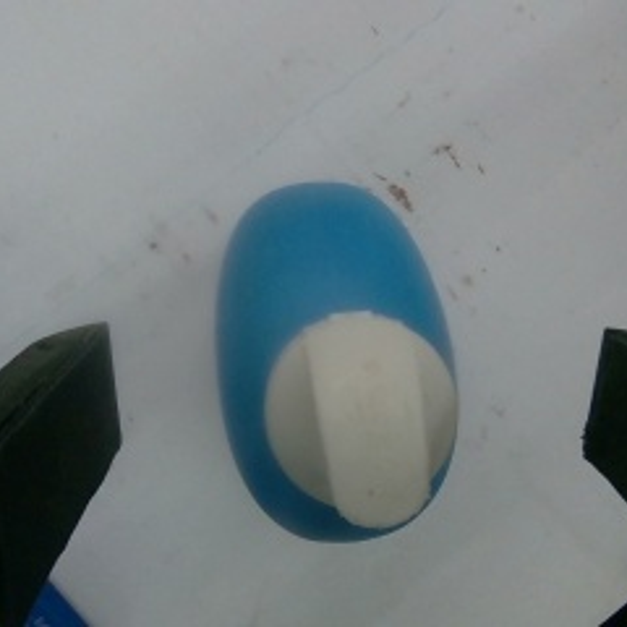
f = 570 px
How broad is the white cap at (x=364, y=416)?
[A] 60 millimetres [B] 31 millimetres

B

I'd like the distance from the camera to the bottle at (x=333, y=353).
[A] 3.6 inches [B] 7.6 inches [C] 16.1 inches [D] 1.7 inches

A

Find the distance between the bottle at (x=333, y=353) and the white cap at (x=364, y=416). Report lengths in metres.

0.012 metres

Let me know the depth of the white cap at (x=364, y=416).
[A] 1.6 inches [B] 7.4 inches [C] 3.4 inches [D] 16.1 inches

C

